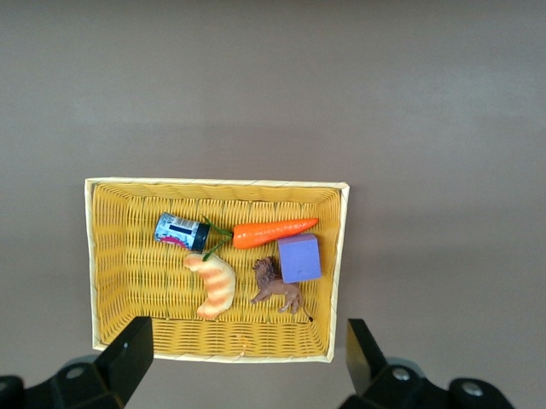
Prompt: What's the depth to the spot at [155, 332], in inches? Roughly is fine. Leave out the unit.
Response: 22

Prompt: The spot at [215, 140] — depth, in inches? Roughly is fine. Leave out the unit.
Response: 21

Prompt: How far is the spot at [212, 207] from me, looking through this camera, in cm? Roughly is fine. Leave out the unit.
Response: 55

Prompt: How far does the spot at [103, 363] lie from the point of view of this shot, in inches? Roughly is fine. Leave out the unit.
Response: 4

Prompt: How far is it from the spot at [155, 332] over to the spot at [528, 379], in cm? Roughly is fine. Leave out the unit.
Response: 69

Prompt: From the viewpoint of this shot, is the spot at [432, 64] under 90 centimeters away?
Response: Yes.

